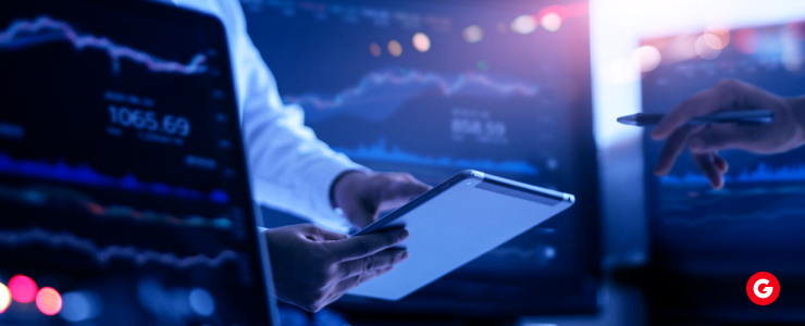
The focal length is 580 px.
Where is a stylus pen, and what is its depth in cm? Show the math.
Pixel: (704, 118)
Endpoints: (618, 121), (773, 116)
Apparent size = √((773 - 618)² + (121 - 116)²) = 155 px
Real size ≈ 13.5 cm
Distance from the camera = focal length · real size / apparent size = 580 · 13.5 / 155 = 50.5 cm
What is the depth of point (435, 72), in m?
0.66
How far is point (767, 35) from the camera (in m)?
0.66
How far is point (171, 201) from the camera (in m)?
0.25
